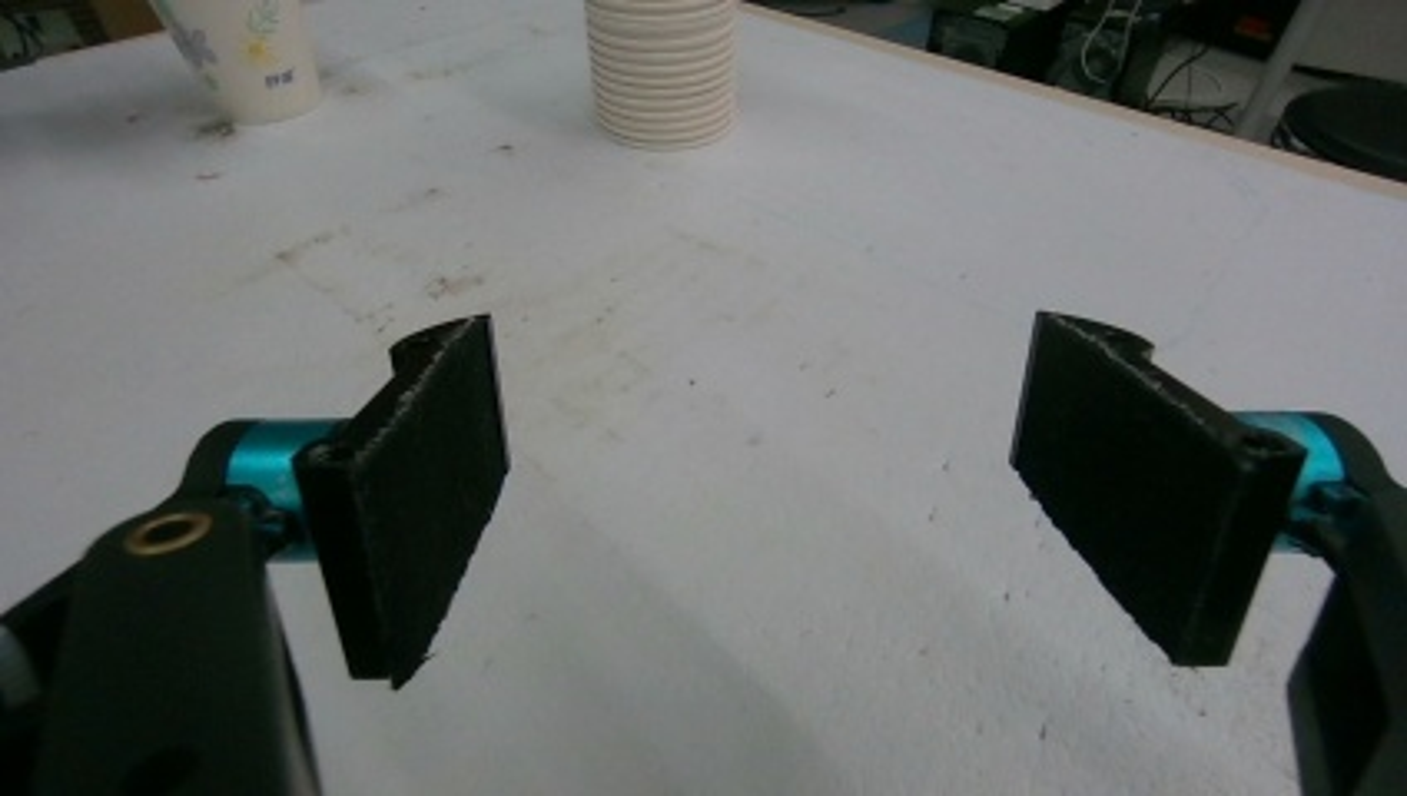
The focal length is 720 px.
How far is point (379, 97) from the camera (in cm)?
40.1
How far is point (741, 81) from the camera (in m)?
0.42
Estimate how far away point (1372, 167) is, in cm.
80.6
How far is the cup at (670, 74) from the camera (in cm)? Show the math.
Actual size ≈ 6.7 cm
Opposite edges: (592, 74), (731, 74)
Size in the image = 731 − 592 = 139 px
Depth = focal length × actual size / size in the image = 720 × 6.7 / 139 = 34.7 cm
